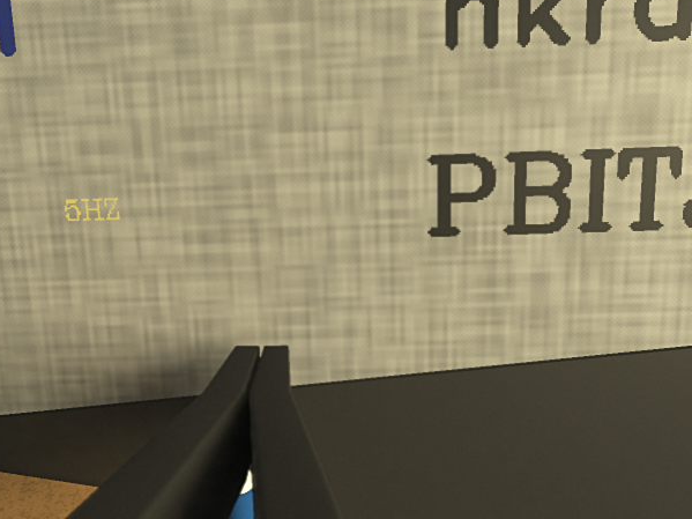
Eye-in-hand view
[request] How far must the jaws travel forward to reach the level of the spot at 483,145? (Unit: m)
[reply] 0.007 meters
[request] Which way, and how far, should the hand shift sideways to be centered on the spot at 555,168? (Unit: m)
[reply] right 0.087 meters
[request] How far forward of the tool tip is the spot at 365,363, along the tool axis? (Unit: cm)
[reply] 0.8 centimeters
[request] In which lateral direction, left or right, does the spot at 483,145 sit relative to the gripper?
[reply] right
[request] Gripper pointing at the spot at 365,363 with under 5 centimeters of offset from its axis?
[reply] yes
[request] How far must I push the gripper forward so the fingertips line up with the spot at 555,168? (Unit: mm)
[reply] 6 millimeters
